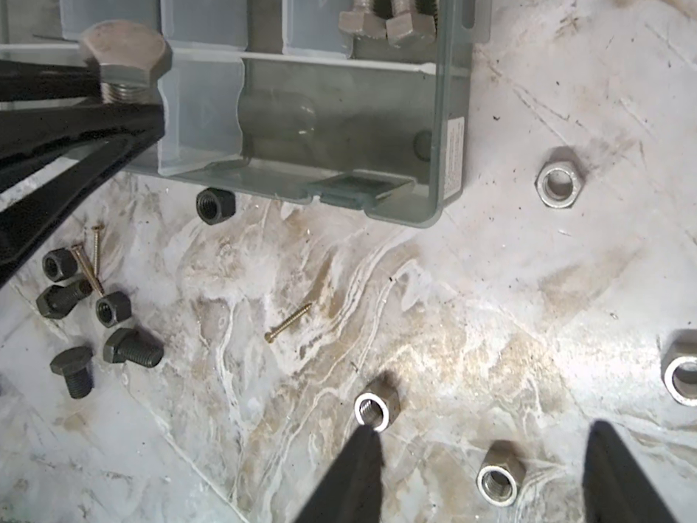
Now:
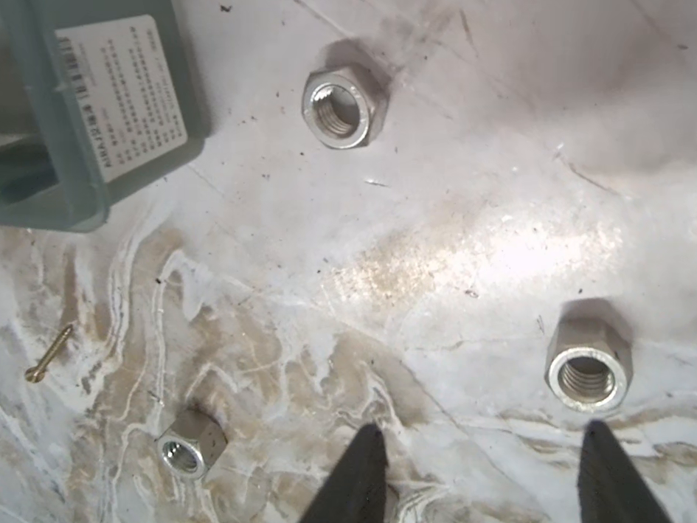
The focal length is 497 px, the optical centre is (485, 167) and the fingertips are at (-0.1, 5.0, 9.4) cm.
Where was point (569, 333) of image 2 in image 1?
[678, 352]
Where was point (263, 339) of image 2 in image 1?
[454, 331]
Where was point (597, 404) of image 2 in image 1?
[696, 403]
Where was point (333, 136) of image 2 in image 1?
[552, 200]
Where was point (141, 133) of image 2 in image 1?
[452, 179]
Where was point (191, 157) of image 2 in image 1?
[456, 199]
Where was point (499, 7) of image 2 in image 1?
[663, 143]
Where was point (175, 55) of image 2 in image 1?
[465, 139]
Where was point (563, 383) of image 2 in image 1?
[674, 383]
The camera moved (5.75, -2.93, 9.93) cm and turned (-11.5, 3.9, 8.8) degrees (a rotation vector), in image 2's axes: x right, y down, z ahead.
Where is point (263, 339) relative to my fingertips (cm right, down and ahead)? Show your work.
In image 1: (454, 331)
Lens distortion: small
Corrected for the turn = (454, 331) rotated by (11.5, -3.9, -8.8) degrees = (439, 232)
Disparity in x = 439 - 263 = 176 px
Pixels from centre = 439 - 485 = -46 px
Depth = (focal length × move right - pixels from centre × move ahead) / disparity = (497 × 5.75 - (-46) × 9.93) / 176 = (2857.75 - (-456.78)) / 176 = 3314.53 / 176 = 18.8 cm
Right of the camera ≈ -8.4 cm
Down from the camera ≈ 6.1 cm
From the fingertips = (right, down, depth) - fingertips = (-8.4, 6.1, 18.8) - (-0.1, 5.0, 9.4) = (-8.3, 1.1, 9.4) cm
Between the fingers? no
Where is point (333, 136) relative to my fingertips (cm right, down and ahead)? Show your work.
In image 1: (552, 200)
Lens distortion: small
Corrected for the turn = (552, 200) rotated by (11.5, -3.9, -8.8) degrees = (515, 92)
Disparity in x = 515 - 333 = 182 px
Pixels from centre = 515 - 485 = 30 px
Depth = (focal length × move right - pixels from centre × move ahead) / disparity = (497 × 5.75 - 30 × 9.93) / 182 = (2857.75 - 297.9) / 182 = 2559.85 / 182 = 14.1 cm
Right of the camera = (x - centre x) × depth / focal length = (333 - 485) × 14.1 / 497 = -4.3 cm
Down from the camera = (y - centre y) × depth / focal length = (136 - 167) × 14.1 / 497 = -0.9 cm
From the fingertips = (right, down, depth) - fingertips = (-4.3, -0.9, 14.1) - (-0.1, 5.0, 9.4) = (-4.2, -5.9, 4.7) cm
Between the fingers? no
